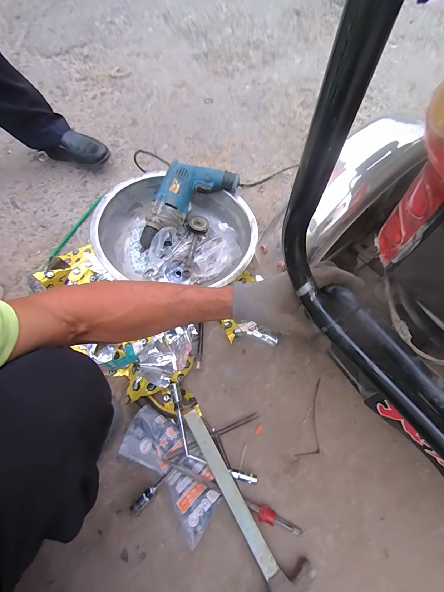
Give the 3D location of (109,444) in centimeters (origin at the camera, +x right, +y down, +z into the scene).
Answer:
(-23.1, 30.4, 57.2)

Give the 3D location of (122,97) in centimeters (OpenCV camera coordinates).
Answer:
(-39.8, -79.2, 111.5)

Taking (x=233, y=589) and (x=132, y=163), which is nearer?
(x=233, y=589)

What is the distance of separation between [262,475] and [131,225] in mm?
657

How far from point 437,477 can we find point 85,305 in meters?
0.679

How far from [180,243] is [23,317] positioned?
19.26 inches

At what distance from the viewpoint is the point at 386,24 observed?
146 mm

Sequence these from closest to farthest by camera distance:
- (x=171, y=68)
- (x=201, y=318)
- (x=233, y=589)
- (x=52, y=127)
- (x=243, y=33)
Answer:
(x=201, y=318) < (x=233, y=589) < (x=52, y=127) < (x=171, y=68) < (x=243, y=33)

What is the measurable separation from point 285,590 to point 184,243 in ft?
2.290

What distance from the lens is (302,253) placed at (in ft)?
1.007

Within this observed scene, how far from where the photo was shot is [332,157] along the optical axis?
21.3 cm

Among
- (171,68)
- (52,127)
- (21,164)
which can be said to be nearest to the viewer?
(52,127)

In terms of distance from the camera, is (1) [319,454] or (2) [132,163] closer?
(1) [319,454]

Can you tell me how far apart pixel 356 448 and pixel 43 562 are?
608 mm

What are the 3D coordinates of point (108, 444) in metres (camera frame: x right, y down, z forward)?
(-0.231, 0.304, 0.572)

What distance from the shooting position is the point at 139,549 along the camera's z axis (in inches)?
19.84

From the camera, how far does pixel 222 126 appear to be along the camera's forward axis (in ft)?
3.248

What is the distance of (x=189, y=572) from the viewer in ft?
1.591

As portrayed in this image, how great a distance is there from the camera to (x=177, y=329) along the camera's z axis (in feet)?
2.139

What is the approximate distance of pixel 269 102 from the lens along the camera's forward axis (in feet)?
3.405

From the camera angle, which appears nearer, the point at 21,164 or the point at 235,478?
the point at 235,478

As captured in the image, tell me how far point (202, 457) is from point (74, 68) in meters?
1.647

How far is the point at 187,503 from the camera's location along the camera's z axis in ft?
1.615
